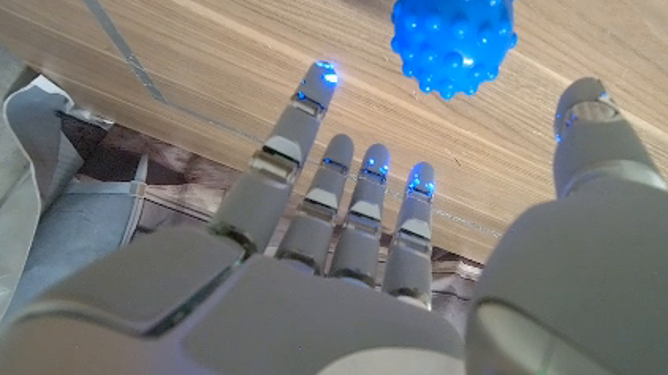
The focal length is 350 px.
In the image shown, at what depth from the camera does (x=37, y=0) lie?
39.9 centimetres

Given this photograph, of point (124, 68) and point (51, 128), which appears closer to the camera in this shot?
point (124, 68)

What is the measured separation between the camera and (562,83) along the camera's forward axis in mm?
213

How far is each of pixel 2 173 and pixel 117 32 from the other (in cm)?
44.7

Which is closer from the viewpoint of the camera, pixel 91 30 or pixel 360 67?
pixel 360 67

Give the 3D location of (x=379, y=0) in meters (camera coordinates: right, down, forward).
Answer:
(0.029, -0.106, 0.218)

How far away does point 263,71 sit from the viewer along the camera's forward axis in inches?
13.89

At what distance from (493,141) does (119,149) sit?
0.723m

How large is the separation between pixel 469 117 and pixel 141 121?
0.606 metres

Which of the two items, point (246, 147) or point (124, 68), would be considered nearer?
point (124, 68)

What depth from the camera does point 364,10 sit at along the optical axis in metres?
0.230

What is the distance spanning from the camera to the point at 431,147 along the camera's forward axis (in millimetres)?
365

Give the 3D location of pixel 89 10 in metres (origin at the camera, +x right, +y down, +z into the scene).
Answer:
(-0.225, -0.154, 0.375)

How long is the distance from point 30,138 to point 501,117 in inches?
28.95

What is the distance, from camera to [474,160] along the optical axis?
35.6cm

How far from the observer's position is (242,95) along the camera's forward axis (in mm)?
422

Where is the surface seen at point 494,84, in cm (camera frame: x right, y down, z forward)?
(11.6, -6.8, 24.0)

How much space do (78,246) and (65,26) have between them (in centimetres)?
40.0

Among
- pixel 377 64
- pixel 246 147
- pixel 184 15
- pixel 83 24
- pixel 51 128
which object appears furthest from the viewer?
pixel 51 128

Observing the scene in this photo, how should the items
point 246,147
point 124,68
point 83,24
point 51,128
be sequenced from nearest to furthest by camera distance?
point 83,24 < point 124,68 < point 246,147 < point 51,128

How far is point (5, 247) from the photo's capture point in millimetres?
653

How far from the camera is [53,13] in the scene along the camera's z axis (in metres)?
0.414

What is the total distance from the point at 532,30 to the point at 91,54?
1.639 feet
